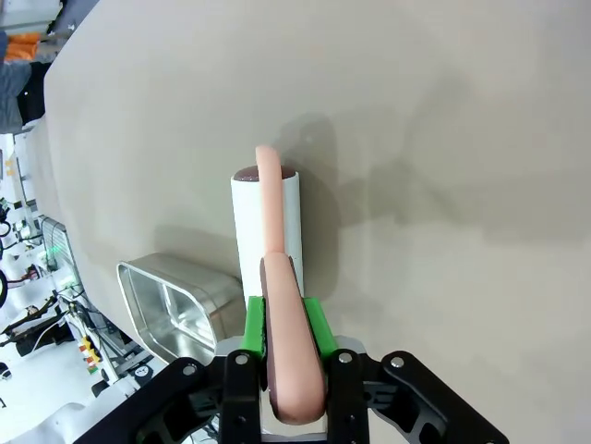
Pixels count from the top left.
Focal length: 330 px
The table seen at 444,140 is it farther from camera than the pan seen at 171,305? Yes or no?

no

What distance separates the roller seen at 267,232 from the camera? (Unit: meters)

0.17 meters

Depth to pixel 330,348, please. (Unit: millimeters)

110 millimeters

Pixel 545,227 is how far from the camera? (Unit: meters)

0.14 meters

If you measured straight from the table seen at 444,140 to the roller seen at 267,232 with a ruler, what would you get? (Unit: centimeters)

11 centimeters

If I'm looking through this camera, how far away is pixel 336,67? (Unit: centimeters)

18 centimeters

